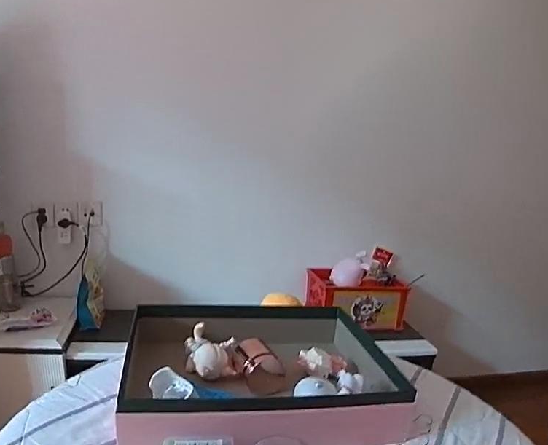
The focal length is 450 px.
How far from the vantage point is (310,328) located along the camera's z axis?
607 mm

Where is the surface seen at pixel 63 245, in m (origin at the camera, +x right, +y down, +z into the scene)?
(-0.713, 0.060, 1.420)

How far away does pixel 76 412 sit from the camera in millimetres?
383

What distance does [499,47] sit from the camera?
1.731m

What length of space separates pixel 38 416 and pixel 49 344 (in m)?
0.850

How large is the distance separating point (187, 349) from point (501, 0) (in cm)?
209.4

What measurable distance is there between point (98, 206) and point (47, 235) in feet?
0.677

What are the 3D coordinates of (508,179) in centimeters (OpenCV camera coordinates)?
(104.8, -23.8, 181.1)

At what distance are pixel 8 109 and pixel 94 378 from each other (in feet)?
4.136

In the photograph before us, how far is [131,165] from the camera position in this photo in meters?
1.458

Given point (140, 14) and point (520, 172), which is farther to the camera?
point (520, 172)

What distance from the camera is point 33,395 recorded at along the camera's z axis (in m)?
1.112

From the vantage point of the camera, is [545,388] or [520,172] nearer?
[520,172]

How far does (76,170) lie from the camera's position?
141.5 centimetres

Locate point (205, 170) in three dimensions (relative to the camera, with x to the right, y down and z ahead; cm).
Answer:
(-22.6, -17.9, 152.0)

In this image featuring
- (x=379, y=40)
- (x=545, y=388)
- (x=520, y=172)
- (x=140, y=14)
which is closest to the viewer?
(x=140, y=14)

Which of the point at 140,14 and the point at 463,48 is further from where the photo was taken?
the point at 463,48

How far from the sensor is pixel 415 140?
66.31 inches

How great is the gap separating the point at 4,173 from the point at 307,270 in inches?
44.90

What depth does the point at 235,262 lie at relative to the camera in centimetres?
158.3

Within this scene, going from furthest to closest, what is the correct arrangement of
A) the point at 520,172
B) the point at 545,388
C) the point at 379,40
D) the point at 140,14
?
the point at 545,388, the point at 520,172, the point at 379,40, the point at 140,14

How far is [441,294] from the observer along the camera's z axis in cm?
180.7

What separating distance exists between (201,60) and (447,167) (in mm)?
1016
